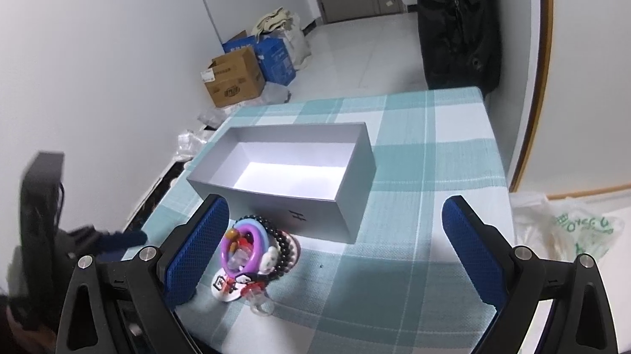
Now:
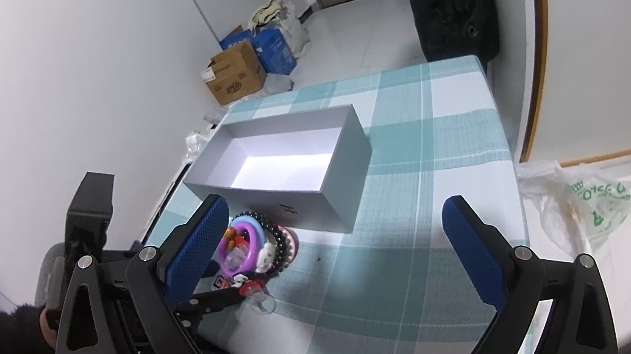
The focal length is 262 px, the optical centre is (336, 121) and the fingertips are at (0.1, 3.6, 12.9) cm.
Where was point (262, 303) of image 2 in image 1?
[261, 305]
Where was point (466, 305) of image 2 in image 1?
[463, 314]
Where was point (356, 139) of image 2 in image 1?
[365, 156]
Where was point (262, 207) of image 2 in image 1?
[268, 212]
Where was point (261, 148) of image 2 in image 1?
[266, 155]
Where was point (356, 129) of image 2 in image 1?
[366, 146]
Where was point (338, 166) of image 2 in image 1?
[351, 178]
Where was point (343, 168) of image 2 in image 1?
[354, 181]
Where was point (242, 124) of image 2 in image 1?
[250, 129]
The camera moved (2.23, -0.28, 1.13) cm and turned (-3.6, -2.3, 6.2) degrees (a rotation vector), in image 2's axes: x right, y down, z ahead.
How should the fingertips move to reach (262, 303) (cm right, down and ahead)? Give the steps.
Match in image 1: (261, 305)
Lens distortion: too large to triangulate
Depth by eye ≈ 17.4 cm
Right of the camera ≈ -6.3 cm
Down from the camera ≈ 15.3 cm
Offset = (right, down, depth) - fingertips = (-6.3, 15.3, 17.4) - (0.1, 3.6, 12.9) = (-6.4, 11.7, 4.5) cm
Would closing now pinch that exact spot? no
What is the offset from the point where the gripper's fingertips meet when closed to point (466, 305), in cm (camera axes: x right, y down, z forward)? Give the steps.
Match in image 1: (463, 314)
Lens distortion: too large to triangulate
Depth by eye ≈ 12.2 cm
Right of the camera ≈ 8.4 cm
Down from the camera ≈ 12.0 cm
Offset = (right, down, depth) - fingertips = (8.4, 12.0, 12.2) - (0.1, 3.6, 12.9) = (8.3, 8.4, -0.7) cm
Would closing now pinch that exact spot? no
